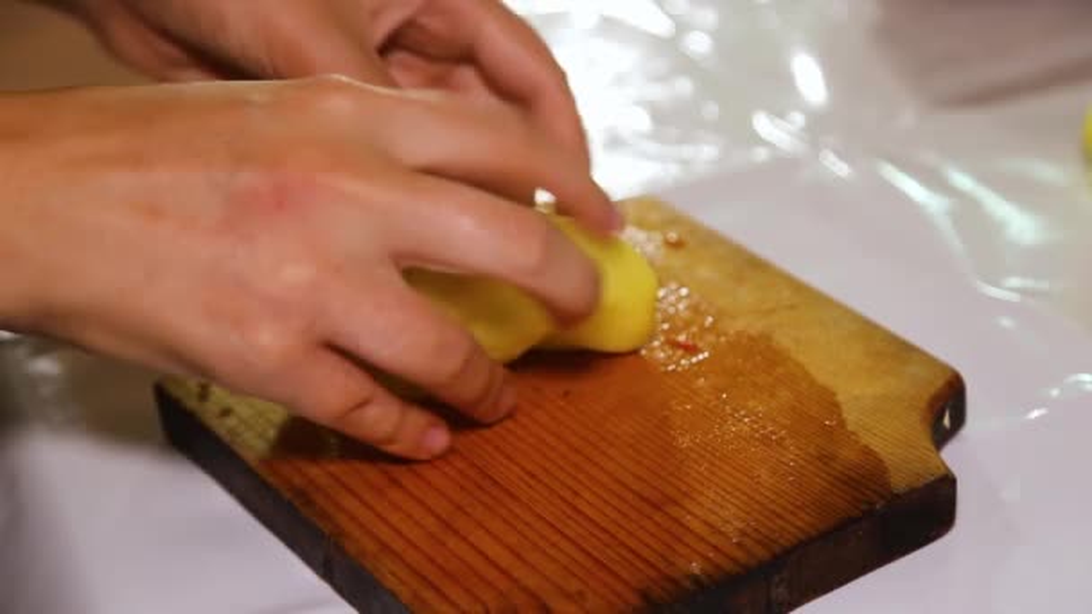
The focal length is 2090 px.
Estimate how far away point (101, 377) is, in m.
0.699
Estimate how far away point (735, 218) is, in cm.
78.6
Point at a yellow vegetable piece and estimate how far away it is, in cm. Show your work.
Location: (534, 324)
Edge pixels: (412, 286), (654, 297)
Size in the image = sqrt((654 - 412)^2 + (297 - 286)^2) = 242 px
Physical size ≈ 7.5 cm
Distance = focal length * physical size / size in the image = 2090 * 7.5 / 242 = 64.8 cm
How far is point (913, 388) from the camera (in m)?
0.643
